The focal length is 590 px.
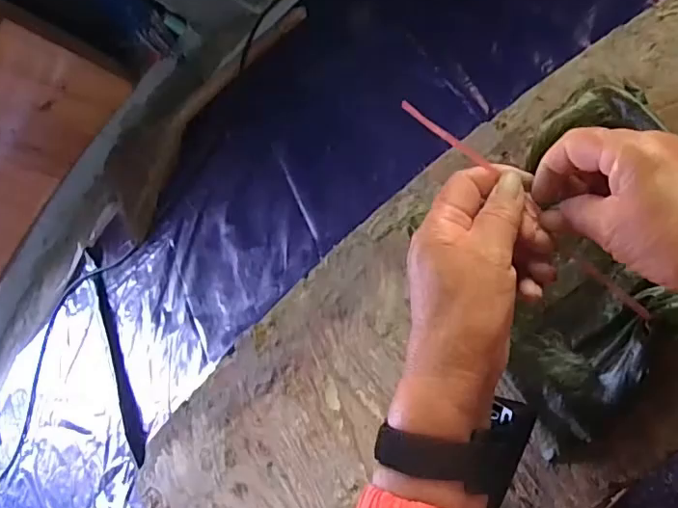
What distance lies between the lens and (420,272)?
12.02 inches

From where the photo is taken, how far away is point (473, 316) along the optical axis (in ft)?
0.931

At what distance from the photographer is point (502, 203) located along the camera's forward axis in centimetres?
31.6

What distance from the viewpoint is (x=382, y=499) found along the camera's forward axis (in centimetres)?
27.8

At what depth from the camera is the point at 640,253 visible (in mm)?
247

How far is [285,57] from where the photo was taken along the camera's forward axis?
128.3 cm

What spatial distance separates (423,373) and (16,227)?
5.959ft

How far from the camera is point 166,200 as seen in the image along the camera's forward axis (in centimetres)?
145.2

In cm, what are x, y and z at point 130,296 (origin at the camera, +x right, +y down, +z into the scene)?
(-54.4, 8.9, 146.2)

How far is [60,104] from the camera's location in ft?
4.866

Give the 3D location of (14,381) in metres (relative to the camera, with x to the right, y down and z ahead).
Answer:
(-1.223, 0.387, 1.894)

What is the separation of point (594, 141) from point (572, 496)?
236mm

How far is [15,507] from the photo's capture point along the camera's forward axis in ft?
5.801

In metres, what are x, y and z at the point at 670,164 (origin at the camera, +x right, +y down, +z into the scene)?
(0.148, -0.045, 0.240)

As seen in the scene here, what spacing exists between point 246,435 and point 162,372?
824 millimetres
